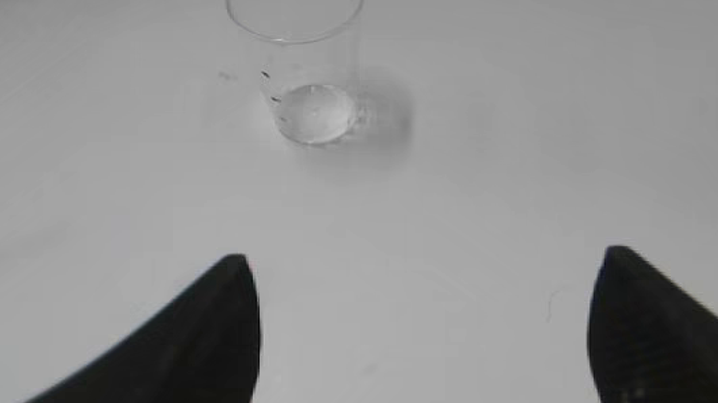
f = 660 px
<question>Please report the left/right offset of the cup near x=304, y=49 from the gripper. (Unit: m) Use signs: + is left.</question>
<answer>0.058</answer>
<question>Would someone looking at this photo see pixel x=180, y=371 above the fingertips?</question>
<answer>no</answer>
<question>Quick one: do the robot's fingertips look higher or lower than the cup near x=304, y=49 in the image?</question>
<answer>lower</answer>
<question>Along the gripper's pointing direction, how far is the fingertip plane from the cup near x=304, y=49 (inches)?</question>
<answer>9.0</answer>
